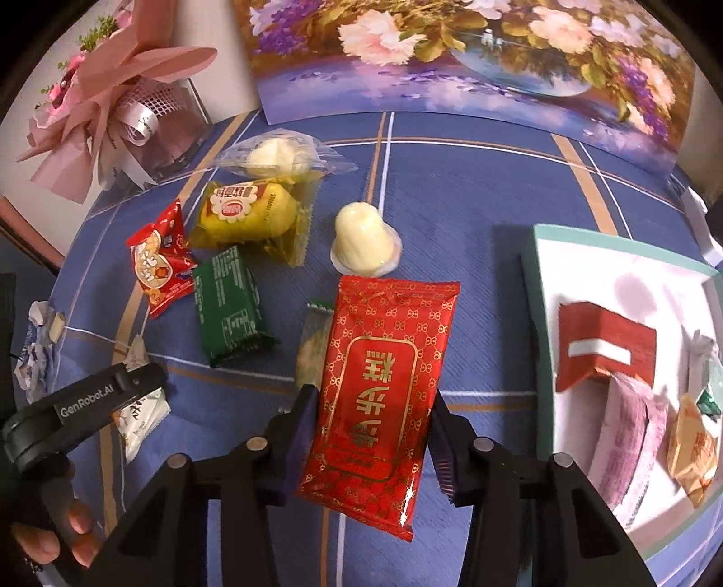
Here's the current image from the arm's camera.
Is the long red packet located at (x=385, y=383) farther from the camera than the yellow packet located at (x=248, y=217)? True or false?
false

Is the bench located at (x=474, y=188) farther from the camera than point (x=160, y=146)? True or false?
false

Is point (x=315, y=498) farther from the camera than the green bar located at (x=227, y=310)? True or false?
false

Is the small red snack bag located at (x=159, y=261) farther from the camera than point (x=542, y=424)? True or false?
true

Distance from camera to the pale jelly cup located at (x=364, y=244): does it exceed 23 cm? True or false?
false

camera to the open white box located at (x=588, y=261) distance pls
15.2 cm

